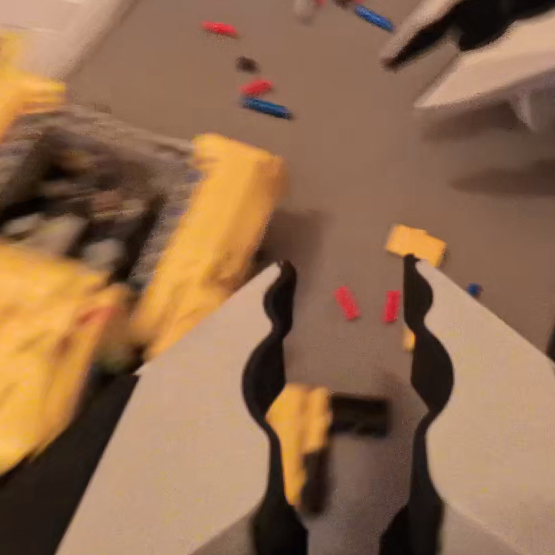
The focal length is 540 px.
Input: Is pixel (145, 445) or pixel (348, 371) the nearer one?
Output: pixel (145, 445)
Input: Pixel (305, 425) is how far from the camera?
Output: 0.205 m
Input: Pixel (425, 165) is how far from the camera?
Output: 0.277 m
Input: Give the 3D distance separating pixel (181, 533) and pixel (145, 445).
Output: 0.017 m
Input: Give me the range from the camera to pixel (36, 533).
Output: 0.071 m
